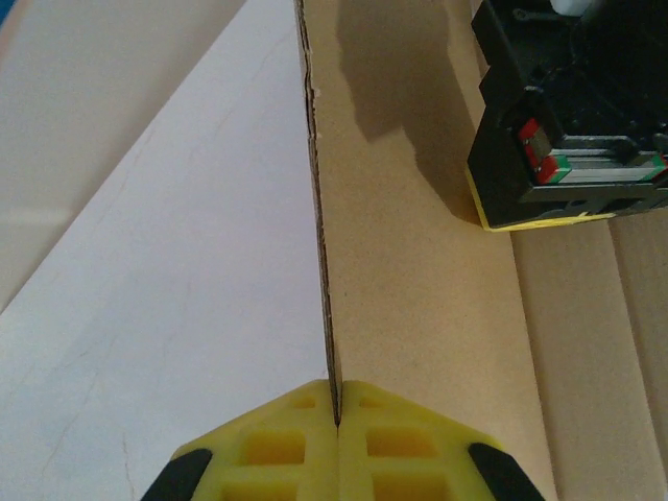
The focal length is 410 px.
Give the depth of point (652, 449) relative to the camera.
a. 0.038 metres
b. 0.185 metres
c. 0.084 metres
b. 0.185 metres
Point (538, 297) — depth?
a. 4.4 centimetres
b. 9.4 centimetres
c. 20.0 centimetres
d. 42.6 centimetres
c. 20.0 centimetres
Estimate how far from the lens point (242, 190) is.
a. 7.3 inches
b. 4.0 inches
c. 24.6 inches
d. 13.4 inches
d. 13.4 inches
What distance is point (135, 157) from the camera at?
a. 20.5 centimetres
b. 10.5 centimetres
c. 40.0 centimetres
c. 40.0 centimetres
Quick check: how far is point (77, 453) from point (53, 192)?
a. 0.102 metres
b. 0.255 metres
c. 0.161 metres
b. 0.255 metres
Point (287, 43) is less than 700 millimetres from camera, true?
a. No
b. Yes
b. Yes
